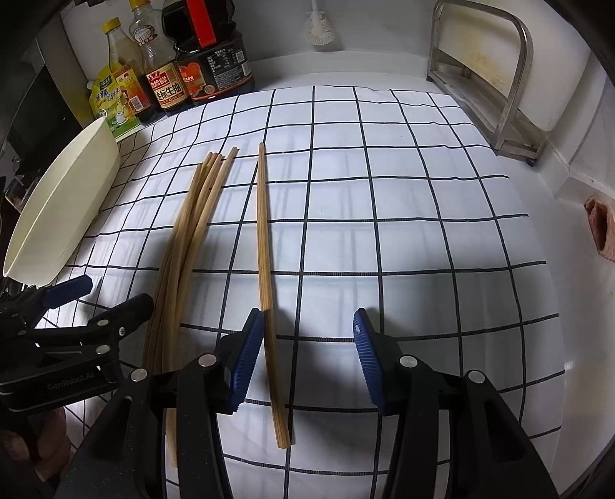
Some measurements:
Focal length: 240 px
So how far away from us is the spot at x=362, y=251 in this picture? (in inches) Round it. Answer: 6 inches.
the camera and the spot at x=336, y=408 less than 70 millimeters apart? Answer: No.
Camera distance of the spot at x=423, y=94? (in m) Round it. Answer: 0.21 meters.
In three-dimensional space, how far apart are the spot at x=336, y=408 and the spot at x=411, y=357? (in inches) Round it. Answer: 2 inches.
